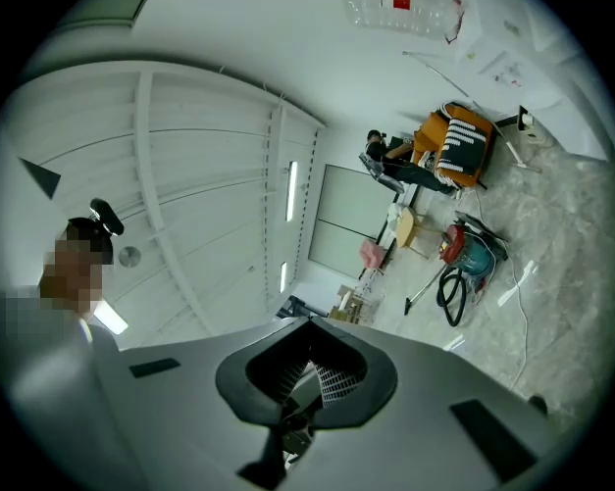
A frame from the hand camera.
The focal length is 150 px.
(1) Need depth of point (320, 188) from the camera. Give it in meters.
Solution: 4.233 meters
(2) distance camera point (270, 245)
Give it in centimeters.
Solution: 328.2 centimeters
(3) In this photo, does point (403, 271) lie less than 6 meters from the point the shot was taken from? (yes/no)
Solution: Yes
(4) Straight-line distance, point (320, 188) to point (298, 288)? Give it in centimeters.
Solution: 450.4 centimeters
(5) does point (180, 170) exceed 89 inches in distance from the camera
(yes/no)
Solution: No
